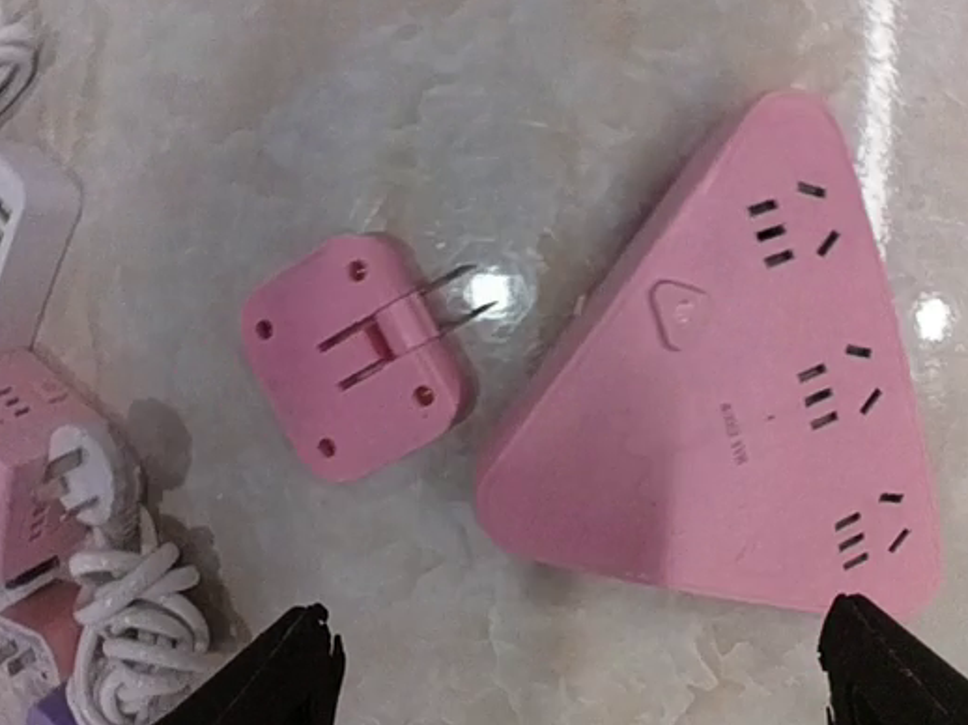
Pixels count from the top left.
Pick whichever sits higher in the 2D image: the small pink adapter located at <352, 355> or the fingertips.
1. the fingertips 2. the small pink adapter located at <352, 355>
2
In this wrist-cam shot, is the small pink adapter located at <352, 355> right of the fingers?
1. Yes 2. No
2
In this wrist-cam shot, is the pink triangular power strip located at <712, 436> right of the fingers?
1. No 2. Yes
2
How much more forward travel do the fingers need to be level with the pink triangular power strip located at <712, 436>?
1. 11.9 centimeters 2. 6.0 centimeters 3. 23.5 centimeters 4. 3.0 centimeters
2
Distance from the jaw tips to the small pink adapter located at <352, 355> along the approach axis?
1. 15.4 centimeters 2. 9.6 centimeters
2
